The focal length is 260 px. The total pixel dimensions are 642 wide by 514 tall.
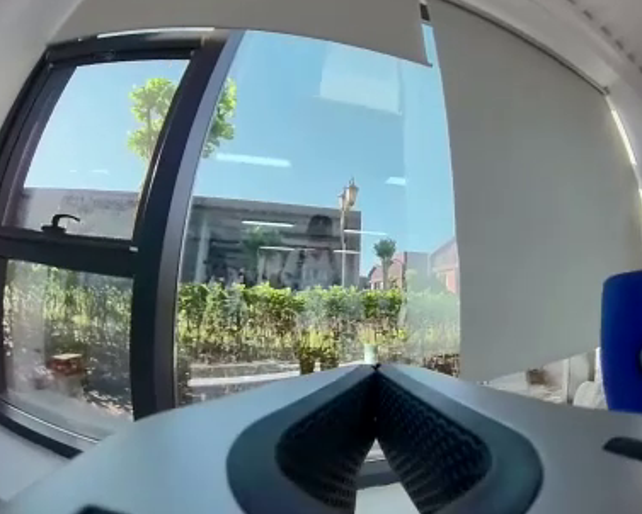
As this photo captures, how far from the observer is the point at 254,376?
77.0 cm

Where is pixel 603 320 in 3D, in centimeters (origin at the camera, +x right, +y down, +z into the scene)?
(18.3, 4.8, 10.7)

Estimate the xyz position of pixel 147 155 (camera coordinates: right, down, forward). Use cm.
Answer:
(-56.4, -30.9, 74.2)

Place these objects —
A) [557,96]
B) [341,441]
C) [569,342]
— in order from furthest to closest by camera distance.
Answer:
[557,96]
[569,342]
[341,441]

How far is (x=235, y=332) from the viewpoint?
78.3 cm

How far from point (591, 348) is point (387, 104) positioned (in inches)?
57.37

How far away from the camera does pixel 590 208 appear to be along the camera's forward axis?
2.698 ft

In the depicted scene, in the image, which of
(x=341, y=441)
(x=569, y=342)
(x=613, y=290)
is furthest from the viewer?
(x=569, y=342)

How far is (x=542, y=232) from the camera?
78.2cm

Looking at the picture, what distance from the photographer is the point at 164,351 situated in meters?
0.690

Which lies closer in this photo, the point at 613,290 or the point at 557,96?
the point at 613,290

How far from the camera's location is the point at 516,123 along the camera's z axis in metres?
0.822

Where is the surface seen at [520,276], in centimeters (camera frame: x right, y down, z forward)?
(70.8, 8.1, 75.5)

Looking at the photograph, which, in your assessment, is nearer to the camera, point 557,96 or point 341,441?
point 341,441

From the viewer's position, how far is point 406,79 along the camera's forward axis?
976 millimetres

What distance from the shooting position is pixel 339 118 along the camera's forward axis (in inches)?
35.85

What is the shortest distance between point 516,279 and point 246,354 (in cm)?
94.6

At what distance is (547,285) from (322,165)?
0.980m

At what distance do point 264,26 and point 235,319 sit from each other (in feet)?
3.347

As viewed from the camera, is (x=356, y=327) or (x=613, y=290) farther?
(x=356, y=327)

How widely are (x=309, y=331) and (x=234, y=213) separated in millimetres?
440

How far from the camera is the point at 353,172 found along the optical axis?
882 millimetres

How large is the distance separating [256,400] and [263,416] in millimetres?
11
